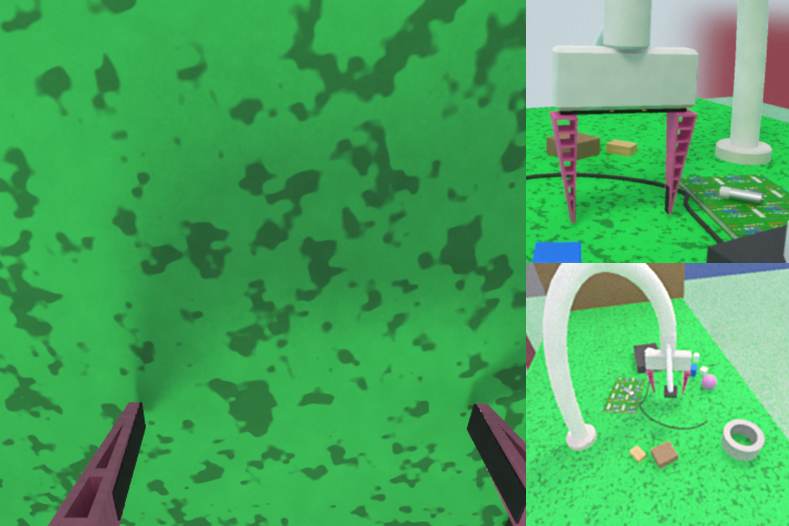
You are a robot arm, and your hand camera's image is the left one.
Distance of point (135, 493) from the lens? 17.0 centimeters
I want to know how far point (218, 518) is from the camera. 17.7 centimeters
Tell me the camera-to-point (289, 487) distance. 17.0 centimeters
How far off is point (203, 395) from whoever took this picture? 14.8 centimeters
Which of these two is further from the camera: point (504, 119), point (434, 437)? point (434, 437)
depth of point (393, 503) 17.5 centimeters
